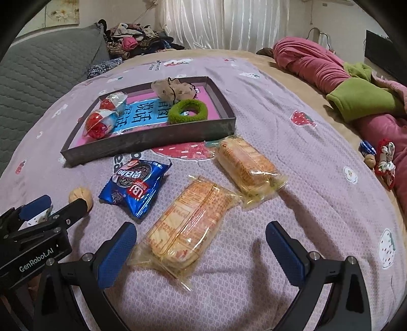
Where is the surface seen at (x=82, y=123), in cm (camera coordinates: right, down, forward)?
(-26.6, -12.2, 25.6)

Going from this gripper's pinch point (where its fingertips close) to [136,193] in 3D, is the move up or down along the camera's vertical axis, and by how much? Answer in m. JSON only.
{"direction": "up", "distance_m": 0.022}

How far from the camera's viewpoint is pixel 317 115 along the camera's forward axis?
306 mm

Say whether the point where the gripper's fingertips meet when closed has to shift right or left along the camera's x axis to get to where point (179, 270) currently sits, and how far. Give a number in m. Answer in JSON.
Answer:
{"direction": "left", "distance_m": 0.017}

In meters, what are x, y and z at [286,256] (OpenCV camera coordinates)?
(0.051, 0.047, 0.075)

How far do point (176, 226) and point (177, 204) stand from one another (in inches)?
0.74

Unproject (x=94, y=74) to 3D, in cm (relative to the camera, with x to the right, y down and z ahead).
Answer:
(-80.8, -77.4, 75.9)

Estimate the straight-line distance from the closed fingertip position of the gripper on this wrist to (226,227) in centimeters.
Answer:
2.3

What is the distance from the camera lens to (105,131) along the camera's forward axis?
22.9 centimetres

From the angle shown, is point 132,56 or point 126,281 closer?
point 126,281

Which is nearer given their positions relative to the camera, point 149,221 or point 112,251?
point 112,251

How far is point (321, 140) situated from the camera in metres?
0.223

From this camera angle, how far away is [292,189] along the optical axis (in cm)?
16.1

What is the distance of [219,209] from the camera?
120mm

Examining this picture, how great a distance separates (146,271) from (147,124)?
23.7cm

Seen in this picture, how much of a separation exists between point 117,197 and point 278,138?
0.241 metres

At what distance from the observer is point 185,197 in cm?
12.8

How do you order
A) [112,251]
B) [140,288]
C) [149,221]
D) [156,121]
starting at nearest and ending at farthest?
[112,251] → [140,288] → [149,221] → [156,121]

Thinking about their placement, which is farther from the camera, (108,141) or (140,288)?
(108,141)

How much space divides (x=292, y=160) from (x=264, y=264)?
0.146 metres

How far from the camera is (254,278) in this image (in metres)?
0.104

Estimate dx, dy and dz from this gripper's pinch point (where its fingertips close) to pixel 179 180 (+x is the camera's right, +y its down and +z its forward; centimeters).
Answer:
(-2.7, -3.4, 4.8)

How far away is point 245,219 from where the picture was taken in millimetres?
140

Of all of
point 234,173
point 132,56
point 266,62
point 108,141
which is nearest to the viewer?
point 234,173

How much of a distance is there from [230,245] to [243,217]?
1.24 inches

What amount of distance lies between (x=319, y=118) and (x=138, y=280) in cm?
46.4

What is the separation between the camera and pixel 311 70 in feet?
1.502
